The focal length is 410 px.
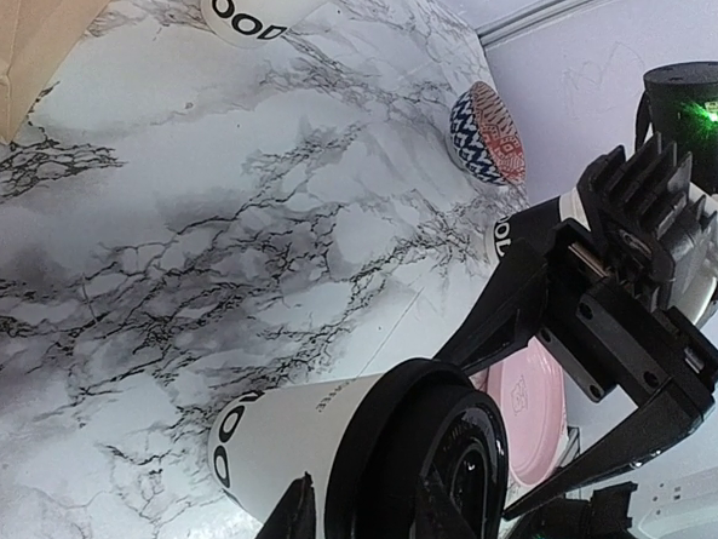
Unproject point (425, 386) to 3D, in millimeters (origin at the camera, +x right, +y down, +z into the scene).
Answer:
(20, 36, 119)

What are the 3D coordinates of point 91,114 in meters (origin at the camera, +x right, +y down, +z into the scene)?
(-0.134, -0.079, 0.165)

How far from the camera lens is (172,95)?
0.20 m

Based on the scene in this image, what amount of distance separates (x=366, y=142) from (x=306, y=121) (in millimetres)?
60

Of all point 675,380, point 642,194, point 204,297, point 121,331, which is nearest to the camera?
point 642,194

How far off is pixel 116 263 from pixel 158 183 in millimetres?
47

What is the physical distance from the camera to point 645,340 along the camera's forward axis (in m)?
0.12

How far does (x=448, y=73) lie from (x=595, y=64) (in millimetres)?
308

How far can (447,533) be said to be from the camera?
2.54 inches

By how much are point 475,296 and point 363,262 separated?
159 mm

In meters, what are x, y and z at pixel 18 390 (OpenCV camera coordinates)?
(-0.141, 0.048, 0.123)

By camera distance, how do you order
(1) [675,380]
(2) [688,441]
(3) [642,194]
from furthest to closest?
(2) [688,441], (1) [675,380], (3) [642,194]

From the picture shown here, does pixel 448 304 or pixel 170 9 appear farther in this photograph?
pixel 448 304

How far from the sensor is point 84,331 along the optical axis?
0.491 feet

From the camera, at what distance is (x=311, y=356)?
239mm

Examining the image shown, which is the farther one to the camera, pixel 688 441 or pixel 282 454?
pixel 688 441

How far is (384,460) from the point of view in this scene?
9.9cm

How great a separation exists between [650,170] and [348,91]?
27.6 centimetres

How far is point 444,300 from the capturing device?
352mm

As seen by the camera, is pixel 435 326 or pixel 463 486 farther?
pixel 435 326

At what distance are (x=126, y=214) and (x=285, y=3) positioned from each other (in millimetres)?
149

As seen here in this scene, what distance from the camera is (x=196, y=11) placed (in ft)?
0.72

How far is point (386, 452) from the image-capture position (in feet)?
0.33
